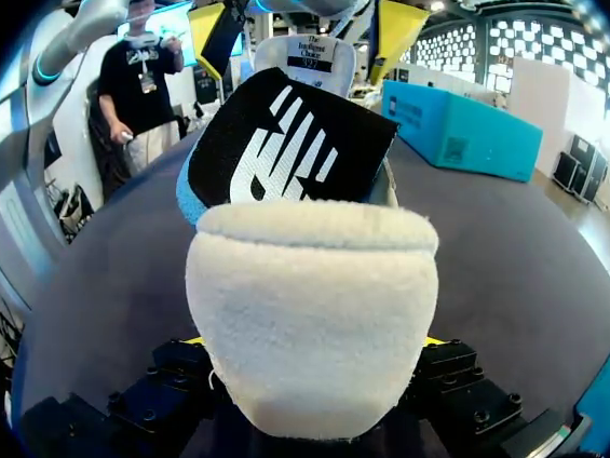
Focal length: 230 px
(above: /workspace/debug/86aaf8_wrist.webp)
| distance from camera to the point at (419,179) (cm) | 30.5 |
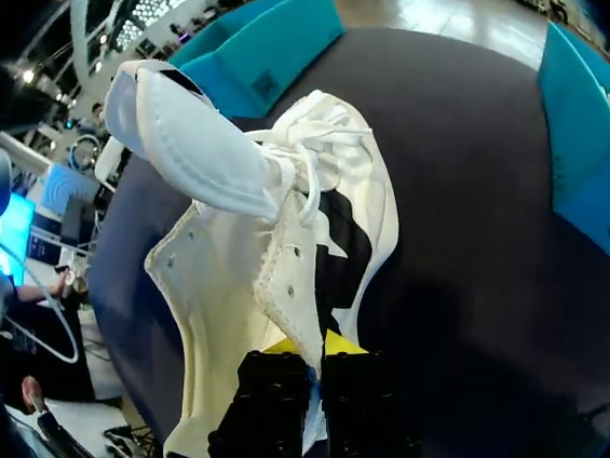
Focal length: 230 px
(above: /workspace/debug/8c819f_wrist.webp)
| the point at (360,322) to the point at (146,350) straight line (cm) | 38.2 |
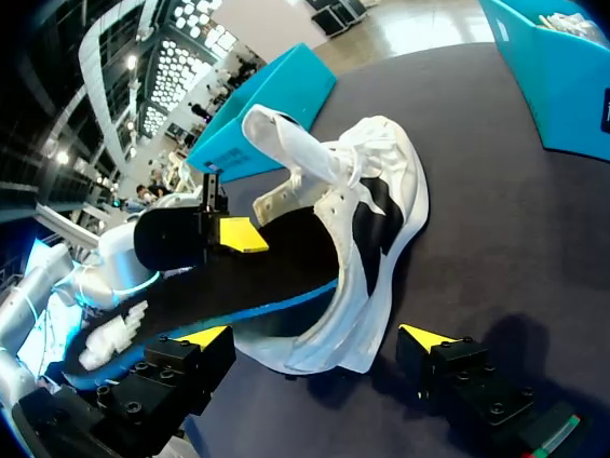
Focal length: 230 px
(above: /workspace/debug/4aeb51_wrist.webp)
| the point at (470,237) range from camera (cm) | 16.6 |
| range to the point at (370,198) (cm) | 17.6 |
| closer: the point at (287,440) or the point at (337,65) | point at (287,440) |
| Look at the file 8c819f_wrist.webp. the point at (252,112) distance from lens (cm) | 32.2 |
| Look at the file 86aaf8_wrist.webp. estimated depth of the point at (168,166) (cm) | 42.6 |
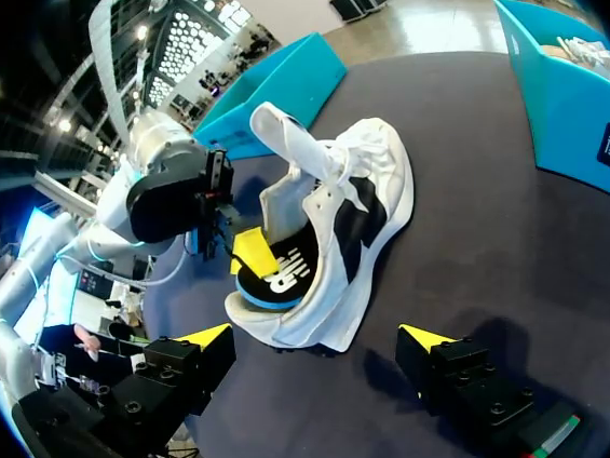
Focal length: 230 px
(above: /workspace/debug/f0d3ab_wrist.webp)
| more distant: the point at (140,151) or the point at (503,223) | point at (140,151) |
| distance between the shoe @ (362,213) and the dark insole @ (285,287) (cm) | 9.1 |
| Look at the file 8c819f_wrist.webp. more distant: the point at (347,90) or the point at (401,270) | point at (347,90) |
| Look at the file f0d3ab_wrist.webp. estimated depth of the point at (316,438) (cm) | 17.3 |
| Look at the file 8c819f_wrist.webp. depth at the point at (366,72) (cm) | 28.2 |
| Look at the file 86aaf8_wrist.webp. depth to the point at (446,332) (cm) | 12.4 |
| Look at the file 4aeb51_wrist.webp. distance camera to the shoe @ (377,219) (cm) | 17.1 |
